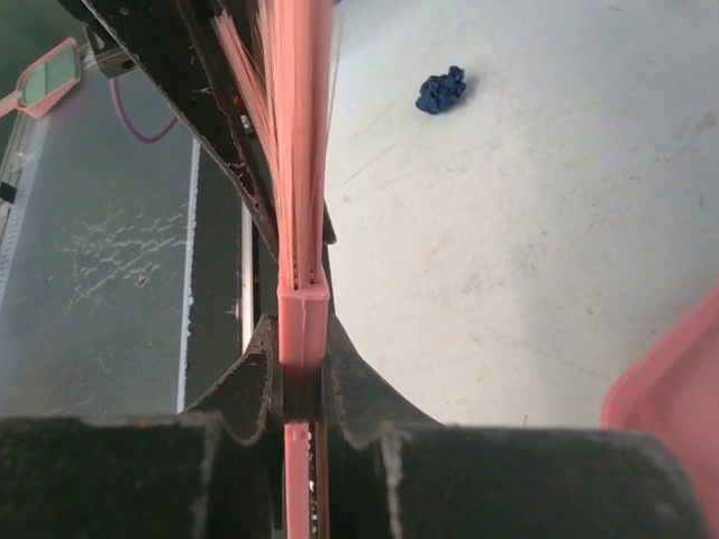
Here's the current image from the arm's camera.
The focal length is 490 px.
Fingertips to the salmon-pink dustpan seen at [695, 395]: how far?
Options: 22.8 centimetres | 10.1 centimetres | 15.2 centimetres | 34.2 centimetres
22.8 centimetres

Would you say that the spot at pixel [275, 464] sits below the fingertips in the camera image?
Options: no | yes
yes

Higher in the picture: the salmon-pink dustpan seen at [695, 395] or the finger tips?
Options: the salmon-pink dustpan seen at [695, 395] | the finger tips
the finger tips

